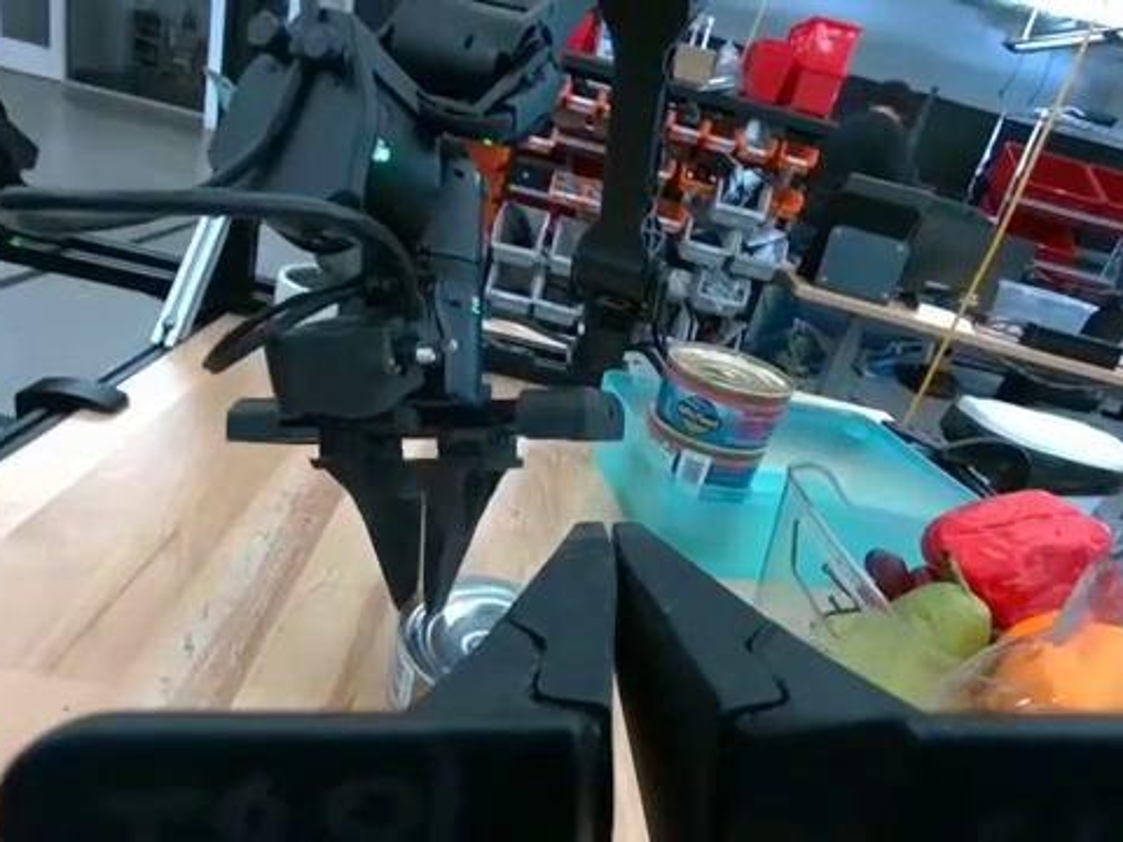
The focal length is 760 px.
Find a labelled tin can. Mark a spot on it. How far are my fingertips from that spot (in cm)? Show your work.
Where the fingertips would meet: pixel (604, 555), depth ≈ 10.9 cm
Labelled tin can: pixel (724, 394), depth ≈ 46.5 cm
Forward = object depth − fingertip depth = 46.5 − 10.9 = 35.6 cm
Right of the fingertips ≈ 10.8 cm
Down from the fingertips ≈ -3.8 cm
Straight-line distance = √(forward² + right² + down²) = √(35.6² + 10.8² + (-3.8)²) = 37.4 cm
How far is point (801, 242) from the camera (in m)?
2.365
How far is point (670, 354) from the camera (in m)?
0.498
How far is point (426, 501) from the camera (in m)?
0.323
